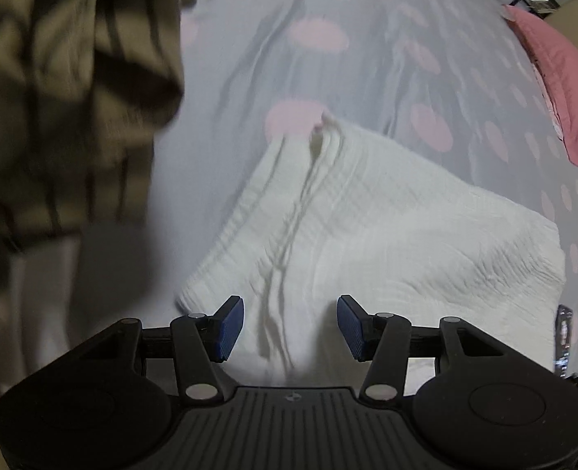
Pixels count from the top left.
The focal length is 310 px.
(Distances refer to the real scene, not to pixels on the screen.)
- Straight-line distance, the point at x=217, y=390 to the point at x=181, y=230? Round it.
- 6 in
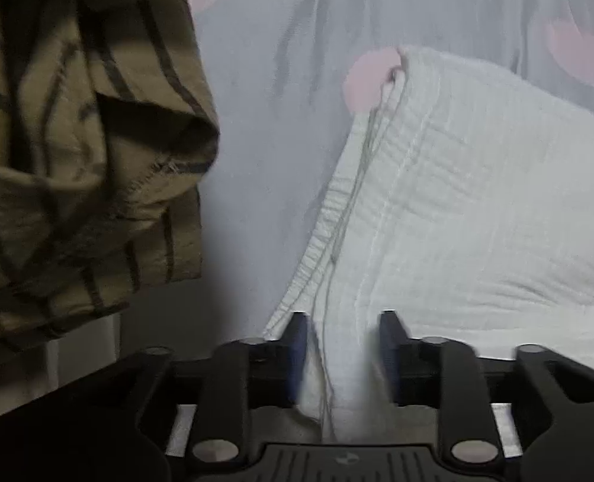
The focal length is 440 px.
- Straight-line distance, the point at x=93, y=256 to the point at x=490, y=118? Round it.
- 8 in
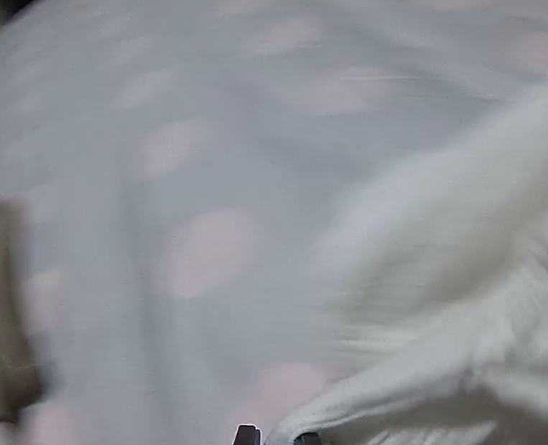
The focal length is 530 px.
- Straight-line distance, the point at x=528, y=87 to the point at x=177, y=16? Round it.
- 19 in
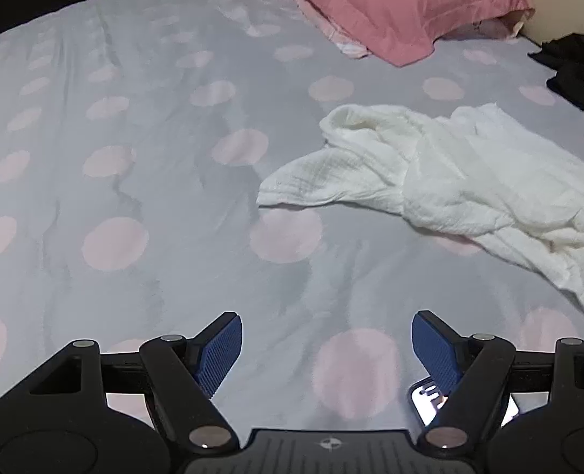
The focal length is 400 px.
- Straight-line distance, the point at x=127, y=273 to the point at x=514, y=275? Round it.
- 14 in
